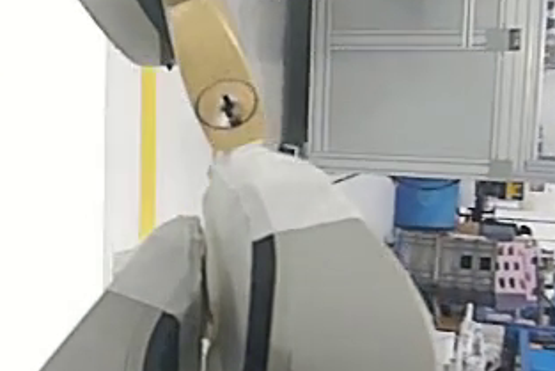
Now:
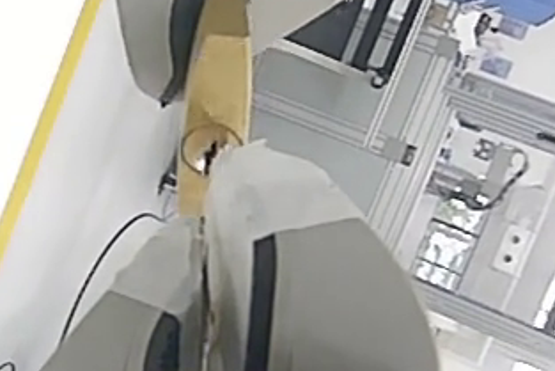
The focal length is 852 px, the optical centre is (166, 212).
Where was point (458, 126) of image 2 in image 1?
out of view
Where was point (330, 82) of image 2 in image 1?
out of view
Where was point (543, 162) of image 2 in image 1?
out of view
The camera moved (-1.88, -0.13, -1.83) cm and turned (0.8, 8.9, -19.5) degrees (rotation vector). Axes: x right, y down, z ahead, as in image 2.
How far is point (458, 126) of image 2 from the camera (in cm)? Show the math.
Match in image 1: out of view, so can't triangulate
Depth ~ 322.3 cm
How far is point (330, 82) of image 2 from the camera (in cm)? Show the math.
Match in image 1: out of view, so can't triangulate
Depth ~ 306.1 cm
